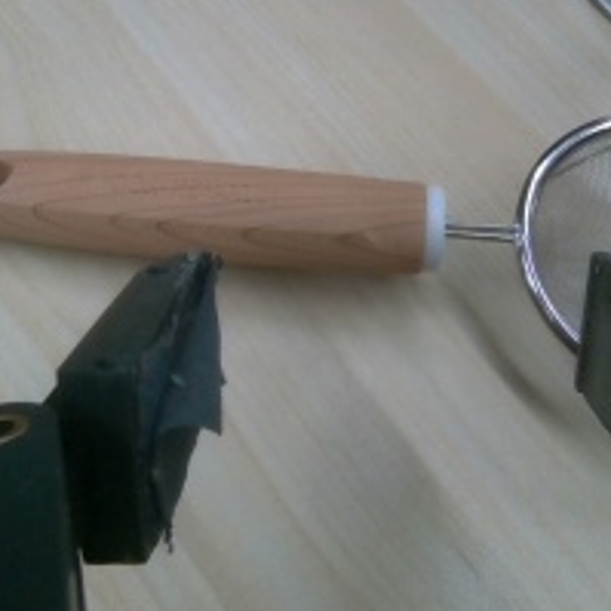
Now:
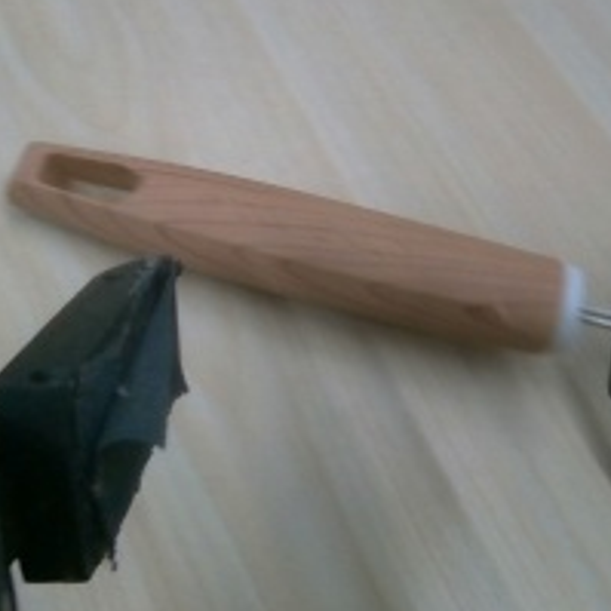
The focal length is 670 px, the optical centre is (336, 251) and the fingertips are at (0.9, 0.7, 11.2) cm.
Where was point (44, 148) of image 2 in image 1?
out of view
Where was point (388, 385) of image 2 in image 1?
[282, 327]
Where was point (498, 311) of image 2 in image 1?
[368, 237]
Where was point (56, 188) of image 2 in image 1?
out of view
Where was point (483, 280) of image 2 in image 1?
[350, 211]
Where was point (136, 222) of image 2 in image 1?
[11, 209]
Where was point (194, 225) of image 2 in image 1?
[68, 203]
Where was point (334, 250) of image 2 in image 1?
[204, 203]
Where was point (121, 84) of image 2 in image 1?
out of view
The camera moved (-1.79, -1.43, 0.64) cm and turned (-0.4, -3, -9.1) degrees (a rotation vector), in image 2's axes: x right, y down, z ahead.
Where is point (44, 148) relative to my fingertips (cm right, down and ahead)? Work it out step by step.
Match in image 1: out of view, so can't triangulate
Estimated depth ~ 14.8 cm
Right of the camera = (x - centre x) * depth / focal length = (44 - 336) * 14.8 / 670 = -6.5 cm
Down from the camera = (y - centre y) * depth / focal length = (148 - 251) * 14.8 / 670 = -2.3 cm
From the fingertips = (right, down, depth) - fingertips = (-6.5, -2.3, 14.8) - (0.9, 0.7, 11.2) = (-7.4, -3.0, 3.6) cm
Between the fingers? no
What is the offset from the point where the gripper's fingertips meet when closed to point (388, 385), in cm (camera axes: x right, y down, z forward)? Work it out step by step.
Match in image 1: (282, 327)
Lens distortion: small
Without the rotation = (282, 327) rotated by (0.4, 3, 9.1) degrees = (306, 315)
Parallax in x = 306 - 388 = -82 px
Pixels from centre = 306 - 336 = -30 px
Depth = (focal length * move right - pixels from centre * move ahead) / parallax = (670 * (-1.79) - (-30) * 0.64) / (-82) = (-1199.3 - (-19.2)) / (-82) = -1180.1 / (-82) = 14.4 cm
Right of the camera = (x - centre x) * depth / focal length = (388 - 336) * 14.4 / 670 = 1.1 cm
Down from the camera = (y - centre y) * depth / focal length = (385 - 251) * 14.4 / 670 = 2.9 cm
From the fingertips = (right, down, depth) - fingertips = (1.1, 2.9, 14.4) - (0.9, 0.7, 11.2) = (0.2, 2.2, 3.2) cm
Between the fingers? no
